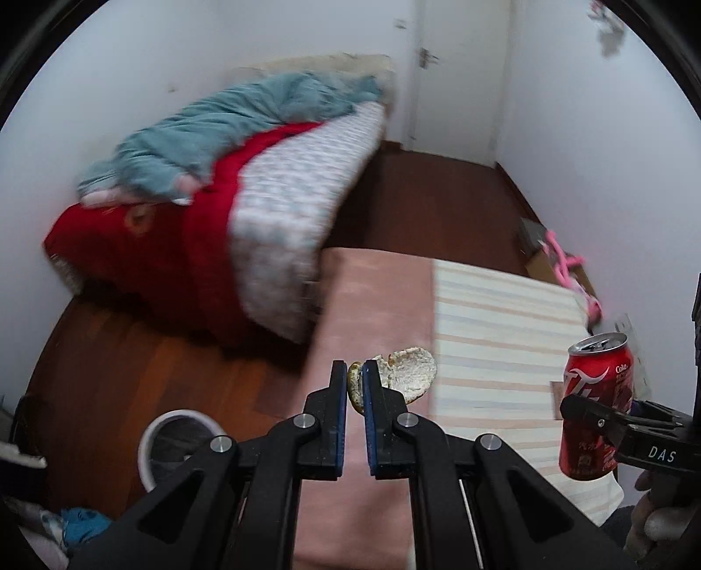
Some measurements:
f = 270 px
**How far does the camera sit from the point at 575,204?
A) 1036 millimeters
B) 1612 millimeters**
A

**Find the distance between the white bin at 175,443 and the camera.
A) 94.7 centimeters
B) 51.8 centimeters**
B

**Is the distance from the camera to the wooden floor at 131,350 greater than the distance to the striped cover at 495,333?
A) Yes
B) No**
A

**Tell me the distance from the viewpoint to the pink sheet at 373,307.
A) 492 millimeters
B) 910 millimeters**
A

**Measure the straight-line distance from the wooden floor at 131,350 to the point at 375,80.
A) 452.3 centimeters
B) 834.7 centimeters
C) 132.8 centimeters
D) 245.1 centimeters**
D

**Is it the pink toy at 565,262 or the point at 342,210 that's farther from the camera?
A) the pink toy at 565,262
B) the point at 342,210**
B

